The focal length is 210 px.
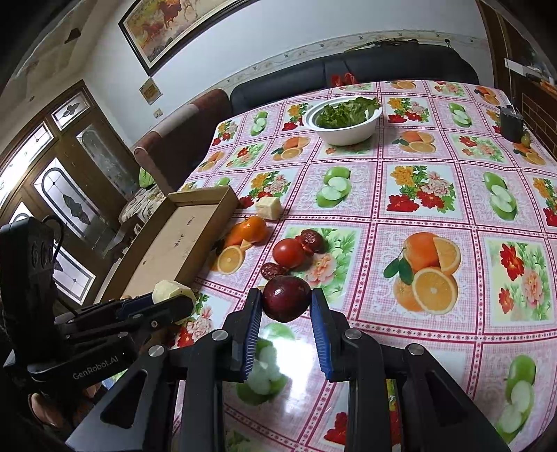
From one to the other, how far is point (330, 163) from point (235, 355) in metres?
0.323

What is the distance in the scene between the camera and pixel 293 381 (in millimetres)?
158

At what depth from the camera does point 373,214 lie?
0.790ft

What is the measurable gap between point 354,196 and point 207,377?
263mm

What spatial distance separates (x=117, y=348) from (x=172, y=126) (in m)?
1.584

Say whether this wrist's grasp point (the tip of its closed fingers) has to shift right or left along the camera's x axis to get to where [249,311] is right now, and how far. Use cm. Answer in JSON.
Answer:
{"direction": "left", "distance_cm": 1.8}

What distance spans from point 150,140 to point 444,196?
1.517 meters

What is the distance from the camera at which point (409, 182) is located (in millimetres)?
247

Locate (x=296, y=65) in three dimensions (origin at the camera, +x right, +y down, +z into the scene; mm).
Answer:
(90, -1282, 1196)

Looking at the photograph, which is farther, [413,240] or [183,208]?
[183,208]

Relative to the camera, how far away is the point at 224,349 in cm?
7.5

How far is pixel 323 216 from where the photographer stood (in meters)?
0.270

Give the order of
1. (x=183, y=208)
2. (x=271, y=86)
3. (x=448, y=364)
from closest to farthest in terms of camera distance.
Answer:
(x=448, y=364)
(x=183, y=208)
(x=271, y=86)

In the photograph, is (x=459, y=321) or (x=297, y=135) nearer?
(x=459, y=321)

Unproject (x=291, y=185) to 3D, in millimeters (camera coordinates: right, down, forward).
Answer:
(12, -86, 336)

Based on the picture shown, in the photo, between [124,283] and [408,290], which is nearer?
[408,290]

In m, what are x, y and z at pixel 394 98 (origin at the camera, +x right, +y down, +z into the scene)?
(0.248, -0.317, 0.356)

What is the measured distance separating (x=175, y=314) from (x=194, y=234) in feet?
0.764

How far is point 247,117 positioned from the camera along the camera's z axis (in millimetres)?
542

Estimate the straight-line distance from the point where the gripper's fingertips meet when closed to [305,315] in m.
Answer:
0.080

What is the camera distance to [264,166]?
41.0 cm

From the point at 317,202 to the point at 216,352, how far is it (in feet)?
0.817

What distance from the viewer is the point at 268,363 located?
7.01 inches

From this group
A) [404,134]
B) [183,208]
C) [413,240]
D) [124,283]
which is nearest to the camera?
[413,240]

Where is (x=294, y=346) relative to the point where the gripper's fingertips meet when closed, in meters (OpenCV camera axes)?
(0.008, 0.062, 0.052)

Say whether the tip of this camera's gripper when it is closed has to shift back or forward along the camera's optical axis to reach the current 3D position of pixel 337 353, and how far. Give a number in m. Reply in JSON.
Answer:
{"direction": "back", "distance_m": 0.057}

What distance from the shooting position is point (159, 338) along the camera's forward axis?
228 mm
